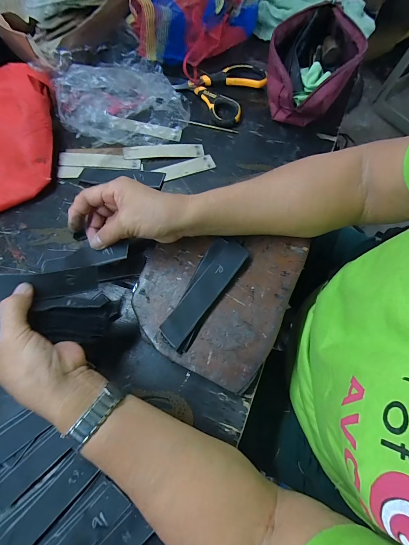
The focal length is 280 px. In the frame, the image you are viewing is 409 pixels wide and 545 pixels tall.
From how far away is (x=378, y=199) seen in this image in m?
0.293

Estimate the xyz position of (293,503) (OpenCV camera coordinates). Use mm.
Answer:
(77, 197, 241)

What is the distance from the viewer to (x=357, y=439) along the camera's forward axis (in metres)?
0.211

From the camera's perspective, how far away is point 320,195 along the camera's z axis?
0.970 ft

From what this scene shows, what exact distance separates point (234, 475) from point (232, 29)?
0.625 m

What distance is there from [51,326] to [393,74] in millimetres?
1642

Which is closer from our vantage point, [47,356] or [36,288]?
[47,356]

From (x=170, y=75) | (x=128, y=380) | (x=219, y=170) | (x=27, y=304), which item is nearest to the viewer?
(x=27, y=304)

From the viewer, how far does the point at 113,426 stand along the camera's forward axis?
9.08 inches

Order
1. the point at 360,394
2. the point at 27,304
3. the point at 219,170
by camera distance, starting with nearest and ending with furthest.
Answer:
the point at 360,394, the point at 27,304, the point at 219,170

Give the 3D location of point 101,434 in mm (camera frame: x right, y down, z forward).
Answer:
(-83, 130, 226)

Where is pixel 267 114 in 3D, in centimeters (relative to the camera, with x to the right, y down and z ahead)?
(9.8, -24.9, 44.3)

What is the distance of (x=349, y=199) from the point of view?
0.303m

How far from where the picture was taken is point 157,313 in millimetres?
323

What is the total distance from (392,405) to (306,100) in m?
0.386

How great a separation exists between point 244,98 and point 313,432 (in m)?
0.493

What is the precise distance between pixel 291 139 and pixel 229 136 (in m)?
0.094

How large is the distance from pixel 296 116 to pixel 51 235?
15.47 inches

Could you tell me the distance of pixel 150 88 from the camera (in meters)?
0.412

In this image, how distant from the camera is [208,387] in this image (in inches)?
12.35

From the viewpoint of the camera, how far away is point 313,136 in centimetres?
42.7

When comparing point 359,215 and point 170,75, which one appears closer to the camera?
point 359,215
